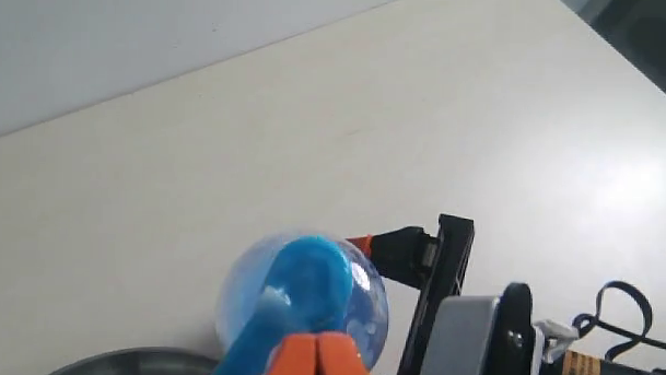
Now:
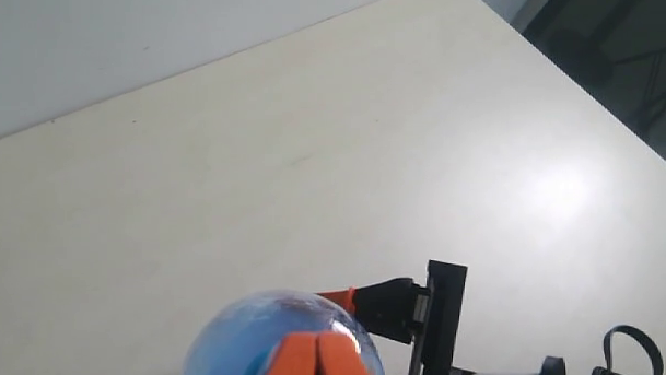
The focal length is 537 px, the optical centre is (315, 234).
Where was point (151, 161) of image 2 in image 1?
[212, 133]
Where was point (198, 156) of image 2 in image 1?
[253, 131]
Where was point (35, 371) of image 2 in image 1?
[110, 301]
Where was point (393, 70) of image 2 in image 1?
[442, 55]
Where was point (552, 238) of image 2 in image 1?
[592, 219]
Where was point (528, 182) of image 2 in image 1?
[572, 164]
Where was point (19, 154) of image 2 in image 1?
[103, 124]
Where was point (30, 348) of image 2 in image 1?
[106, 282]
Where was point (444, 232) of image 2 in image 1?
[480, 208]
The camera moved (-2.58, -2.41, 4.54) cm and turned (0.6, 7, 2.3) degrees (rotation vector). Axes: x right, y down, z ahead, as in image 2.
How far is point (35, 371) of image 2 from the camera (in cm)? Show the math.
In image 1: (110, 301)
Lens distortion: small
With the camera's turn undone = (110, 301) rotated by (-0.6, -7, -2.3) degrees = (34, 321)
Parallax in y = 321 − 371 = -50 px
Pixels from centre = 321 − 234 = 87 px
Depth = (focal length × move down − pixels from centre × move ahead) ÷ parallax = (537 × (-2.41) − 87 × 4.54) ÷ (-50) = (-1294.17 − 394.98) ÷ (-50) = -1689.15 ÷ (-50) = 33.8 cm
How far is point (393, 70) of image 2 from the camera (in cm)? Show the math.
In image 1: (442, 55)
Lens distortion: small
With the camera's turn undone = (442, 55) rotated by (-0.6, -7, -2.3) degrees = (367, 61)
Parallax in x = 367 − 393 = -26 px
Pixels from centre = 367 − 315 = 52 px
Depth = (focal length × move right − pixels from centre × move ahead) ÷ parallax = (537 × (-2.58) − 52 × 4.54) ÷ (-26) = (-1385.46 − 236.08) ÷ (-26) = -1621.54 ÷ (-26) = 62.4 cm
